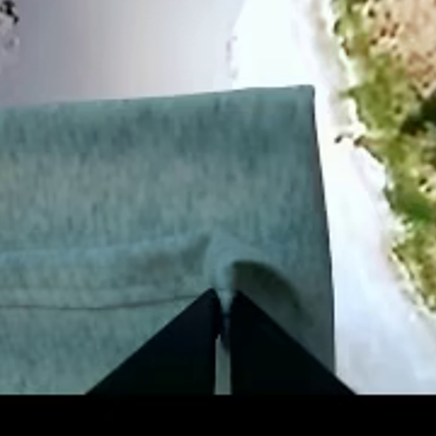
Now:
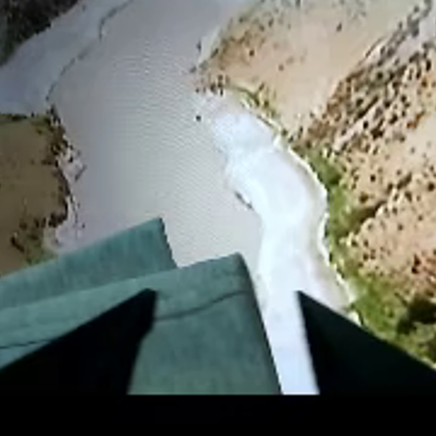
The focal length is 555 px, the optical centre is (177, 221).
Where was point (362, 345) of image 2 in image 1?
on the gripper
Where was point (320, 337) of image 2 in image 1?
on the gripper
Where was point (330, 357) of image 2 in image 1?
on the gripper
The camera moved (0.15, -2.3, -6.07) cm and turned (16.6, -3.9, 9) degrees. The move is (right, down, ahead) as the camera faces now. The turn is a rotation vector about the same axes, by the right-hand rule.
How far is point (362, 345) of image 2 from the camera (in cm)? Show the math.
In image 1: it moves with the camera, so can't triangulate
Depth by eye ≈ 12.6 cm
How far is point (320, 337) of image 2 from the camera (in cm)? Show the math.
In image 1: it moves with the camera, so can't triangulate
Depth by eye ≈ 14.0 cm
